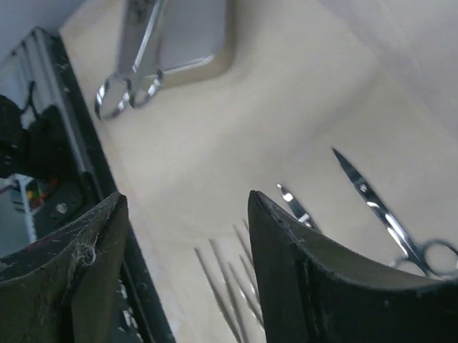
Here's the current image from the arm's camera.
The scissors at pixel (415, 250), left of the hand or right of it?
Easy: right.
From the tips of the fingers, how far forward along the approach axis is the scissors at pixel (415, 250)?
Around 0.040 meters to go.
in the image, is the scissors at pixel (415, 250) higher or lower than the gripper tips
The scissors at pixel (415, 250) is lower in the image.
